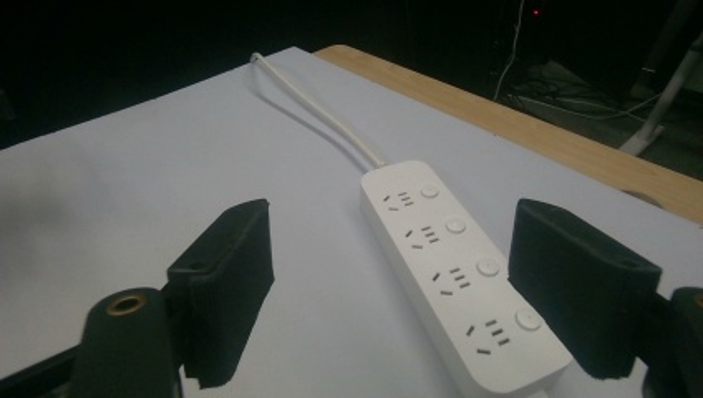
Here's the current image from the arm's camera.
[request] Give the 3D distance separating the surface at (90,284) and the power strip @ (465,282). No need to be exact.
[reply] Measured point to point, the surface at (90,284) and the power strip @ (465,282) are 29 centimeters apart.
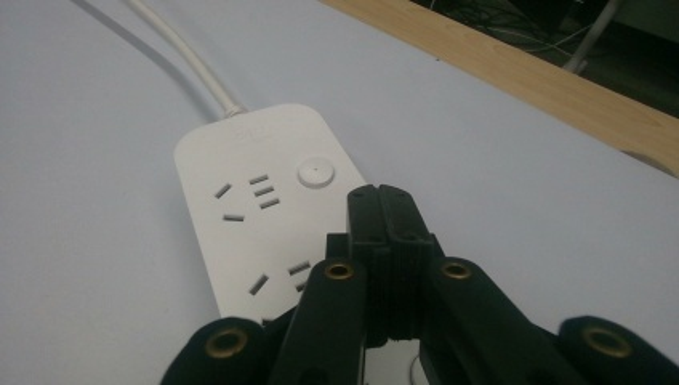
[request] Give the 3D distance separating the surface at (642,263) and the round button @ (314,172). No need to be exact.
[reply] Measured point to point, the surface at (642,263) and the round button @ (314,172) are 16 centimeters apart.
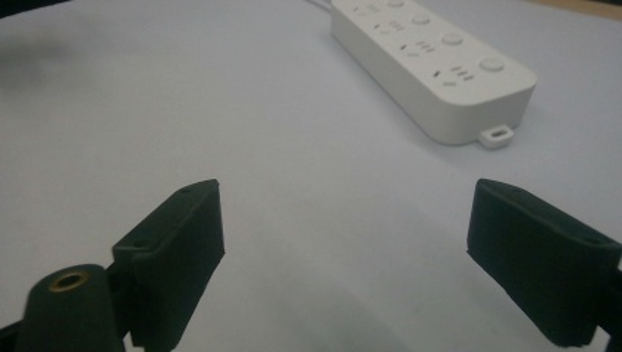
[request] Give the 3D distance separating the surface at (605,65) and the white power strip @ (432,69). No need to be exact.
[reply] Measured point to point, the surface at (605,65) and the white power strip @ (432,69) are 17 centimeters apart.
